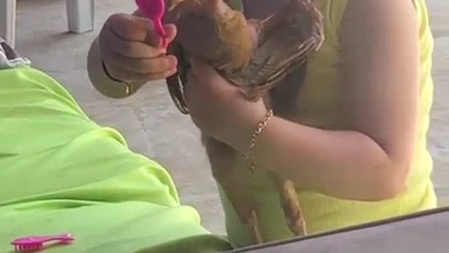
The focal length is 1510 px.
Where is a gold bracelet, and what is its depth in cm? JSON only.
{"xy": [255, 138], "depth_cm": 135.9}
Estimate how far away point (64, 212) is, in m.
1.59
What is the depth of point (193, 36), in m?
1.29
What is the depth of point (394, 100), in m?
1.40
